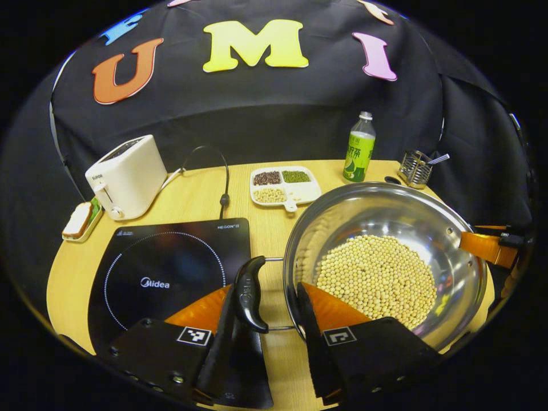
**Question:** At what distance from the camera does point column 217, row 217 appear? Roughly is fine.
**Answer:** 13 inches.

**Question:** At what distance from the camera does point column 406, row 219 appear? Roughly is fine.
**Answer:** 9 inches.

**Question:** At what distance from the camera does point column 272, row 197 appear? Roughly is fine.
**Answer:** 14 inches.

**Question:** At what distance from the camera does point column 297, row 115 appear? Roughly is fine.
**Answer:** 20 inches.

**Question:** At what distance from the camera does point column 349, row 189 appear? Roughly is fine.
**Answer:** 9 inches.

